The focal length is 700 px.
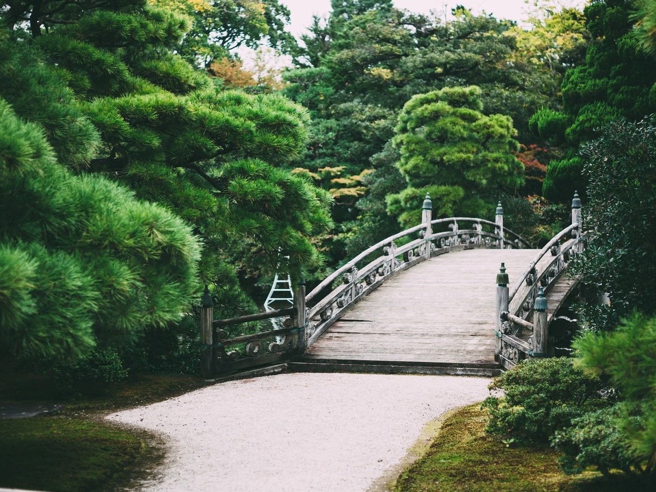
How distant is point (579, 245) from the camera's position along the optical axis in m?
13.9

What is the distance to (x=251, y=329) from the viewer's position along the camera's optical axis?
10.1m

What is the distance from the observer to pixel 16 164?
3.62m

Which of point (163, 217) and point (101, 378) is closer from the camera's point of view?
point (163, 217)

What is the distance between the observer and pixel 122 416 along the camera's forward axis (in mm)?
6781

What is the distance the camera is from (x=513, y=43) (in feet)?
76.3

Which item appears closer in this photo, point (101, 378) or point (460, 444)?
point (460, 444)

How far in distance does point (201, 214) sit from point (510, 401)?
3374 millimetres

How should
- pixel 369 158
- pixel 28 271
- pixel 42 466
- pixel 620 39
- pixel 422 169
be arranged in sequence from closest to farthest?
1. pixel 28 271
2. pixel 42 466
3. pixel 620 39
4. pixel 422 169
5. pixel 369 158

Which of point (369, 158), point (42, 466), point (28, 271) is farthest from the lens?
point (369, 158)

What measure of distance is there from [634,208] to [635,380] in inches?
119

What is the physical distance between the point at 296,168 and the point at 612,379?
1931 centimetres

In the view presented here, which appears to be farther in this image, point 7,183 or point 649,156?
point 649,156

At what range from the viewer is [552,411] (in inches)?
210

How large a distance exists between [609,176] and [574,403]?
7.10 ft

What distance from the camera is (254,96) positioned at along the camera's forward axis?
7955 mm

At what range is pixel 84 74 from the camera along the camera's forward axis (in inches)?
267

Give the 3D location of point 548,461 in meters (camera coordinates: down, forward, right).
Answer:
(1.60, 5.13, 1.64)

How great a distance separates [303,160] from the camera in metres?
23.9

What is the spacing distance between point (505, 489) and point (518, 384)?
156 cm

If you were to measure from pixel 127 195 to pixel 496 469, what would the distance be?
3.16 metres

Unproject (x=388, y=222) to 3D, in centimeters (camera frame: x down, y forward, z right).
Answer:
(-74, 2168, 190)

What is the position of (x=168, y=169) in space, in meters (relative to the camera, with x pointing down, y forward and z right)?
(-0.74, 6.75, -1.55)
